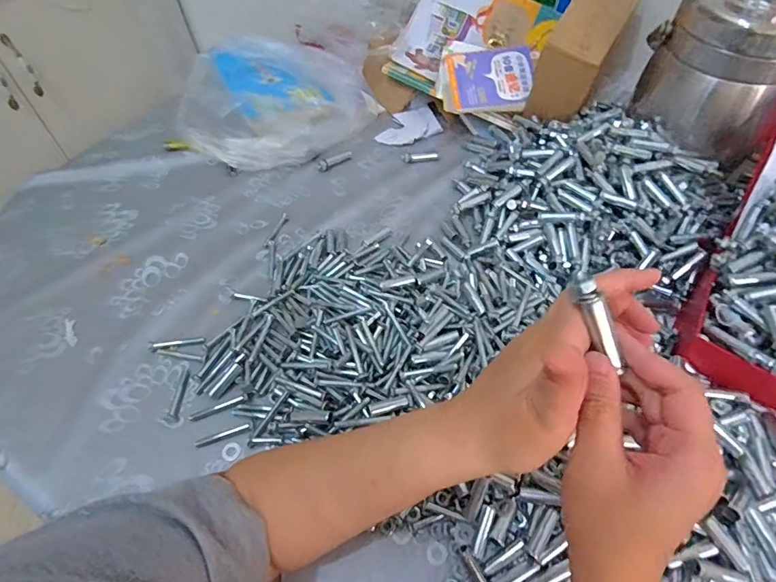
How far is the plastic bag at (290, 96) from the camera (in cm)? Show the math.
Edge pixels: (177, 110), (378, 110)
True span ≈ 30.3 cm
Span in the image = 378 − 177 = 201 px
Focal length ≈ 460 px
Distance from the camera = focal length × true span ÷ span in the image = 460 × 30.3 ÷ 201 = 69.3 cm
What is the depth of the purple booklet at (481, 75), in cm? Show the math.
Edge pixels: (440, 79), (533, 79)
True span ≈ 13.5 cm
Span in the image = 533 − 440 = 93 px
Distance from the camera = focal length × true span ÷ span in the image = 460 × 13.5 ÷ 93 = 66.8 cm
